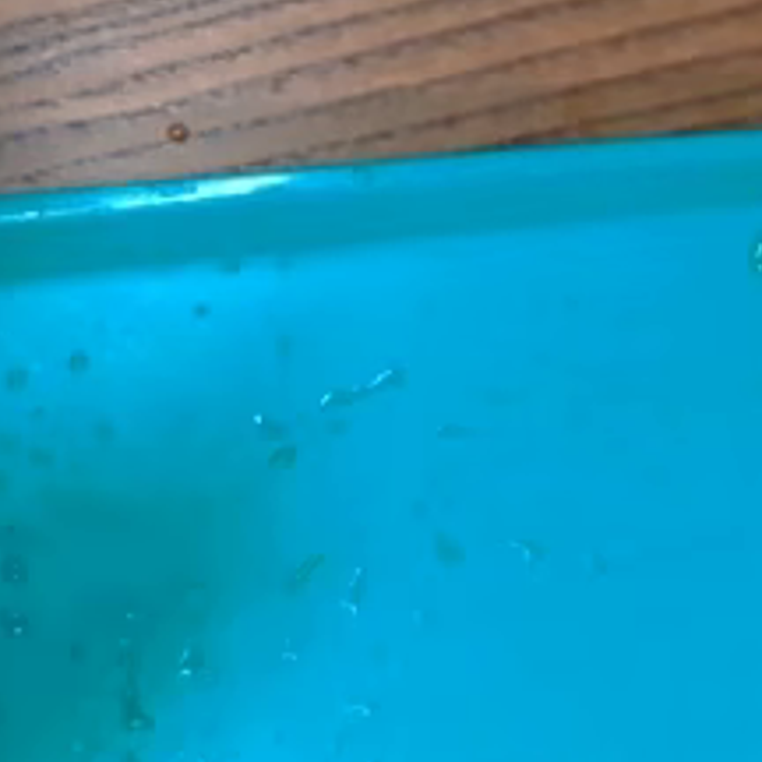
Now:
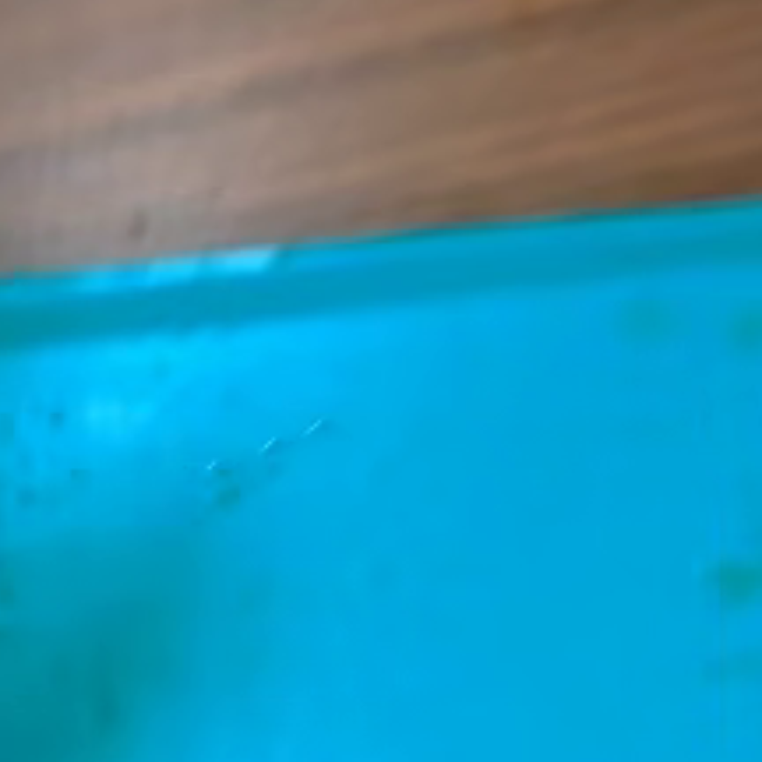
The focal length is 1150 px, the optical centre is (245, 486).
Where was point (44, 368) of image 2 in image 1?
[62, 301]
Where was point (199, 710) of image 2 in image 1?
[234, 699]
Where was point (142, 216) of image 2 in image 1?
[186, 115]
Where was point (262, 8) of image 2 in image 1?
out of view
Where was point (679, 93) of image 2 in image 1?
out of view
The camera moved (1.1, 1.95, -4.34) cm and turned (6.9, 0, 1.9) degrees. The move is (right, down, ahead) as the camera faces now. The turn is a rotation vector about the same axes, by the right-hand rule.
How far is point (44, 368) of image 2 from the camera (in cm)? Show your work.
Match in image 1: (62, 301)
Lens distortion: small
With the camera's turn undone = (62, 301) rotated by (-6.9, 0, -1.9) degrees = (60, 447)
Disparity in y = 447 - 368 = 79 px
Pixels from centre = 447 - 486 = -39 px
Depth = (focal length · move down - pixels from centre · move ahead) / disparity = (1150 · 1.95 - (-39) · (-4.34)) / 79 = (2242.5 - 169.26) / 79 = 2073.24 / 79 = 26.2 cm
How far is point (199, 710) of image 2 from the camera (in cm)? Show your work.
Match in image 1: (234, 699)
Lens distortion: small
With the camera's turn undone = (234, 699) rotated by (-6.9, 0, -1.9) degrees = (243, 846)
Disparity in y = 846 - 710 = 136 px
Pixels from centre = 846 - 486 = 360 px
Depth = (focal length · move down - pixels from centre · move ahead) / disparity = (1150 · 1.95 - 360 · (-4.34)) / 136 = (2242.5 - (-1562.4)) / 136 = 3804.9 / 136 = 28.0 cm
